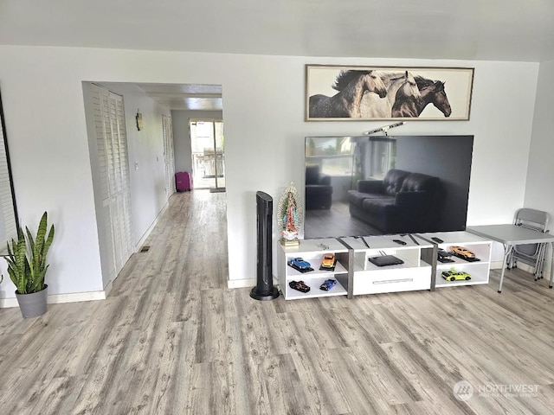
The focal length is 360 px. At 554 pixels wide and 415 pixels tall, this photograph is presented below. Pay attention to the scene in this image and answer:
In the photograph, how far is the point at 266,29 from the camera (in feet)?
7.87

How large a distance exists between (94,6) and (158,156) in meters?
4.87

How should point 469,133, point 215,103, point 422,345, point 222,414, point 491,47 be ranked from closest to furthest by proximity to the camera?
point 222,414, point 422,345, point 491,47, point 469,133, point 215,103

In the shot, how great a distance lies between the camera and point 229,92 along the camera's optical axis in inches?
124

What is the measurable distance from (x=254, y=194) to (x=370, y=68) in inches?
61.9

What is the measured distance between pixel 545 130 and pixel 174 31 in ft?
11.6

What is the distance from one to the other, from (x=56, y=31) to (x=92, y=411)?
2.39 metres

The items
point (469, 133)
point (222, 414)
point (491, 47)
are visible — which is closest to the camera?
point (222, 414)

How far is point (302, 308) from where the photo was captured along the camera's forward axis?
3.05m

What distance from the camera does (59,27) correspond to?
2332 mm

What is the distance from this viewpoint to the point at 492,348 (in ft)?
8.02

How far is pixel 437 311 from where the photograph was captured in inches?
117

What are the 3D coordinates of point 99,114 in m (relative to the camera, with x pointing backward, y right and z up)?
(-3.33, -1.64, 0.86)

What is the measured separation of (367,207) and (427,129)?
41.9 inches

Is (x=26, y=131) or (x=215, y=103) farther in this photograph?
(x=215, y=103)

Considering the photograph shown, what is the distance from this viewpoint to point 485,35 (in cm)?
258

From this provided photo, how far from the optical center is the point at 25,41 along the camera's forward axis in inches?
105

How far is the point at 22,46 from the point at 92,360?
2421mm

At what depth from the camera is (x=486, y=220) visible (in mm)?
3820

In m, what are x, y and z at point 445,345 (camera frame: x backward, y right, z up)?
(-2.48, 1.17, -0.96)

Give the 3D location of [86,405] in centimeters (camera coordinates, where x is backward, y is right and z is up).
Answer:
(-194, -104, -108)

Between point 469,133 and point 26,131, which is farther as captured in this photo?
point 469,133

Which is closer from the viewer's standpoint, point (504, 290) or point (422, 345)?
point (422, 345)
